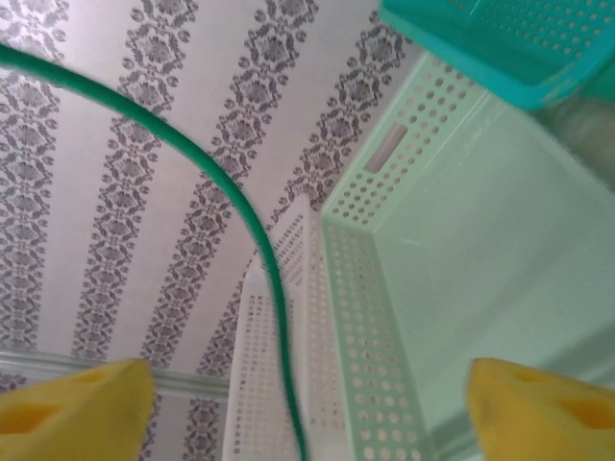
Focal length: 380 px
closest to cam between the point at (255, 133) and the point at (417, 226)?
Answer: point at (417, 226)
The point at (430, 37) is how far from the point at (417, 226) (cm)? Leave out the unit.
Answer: 19.8
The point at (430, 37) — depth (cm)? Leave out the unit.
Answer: 31.7
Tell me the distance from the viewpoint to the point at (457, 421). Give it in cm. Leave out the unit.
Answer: 31.2
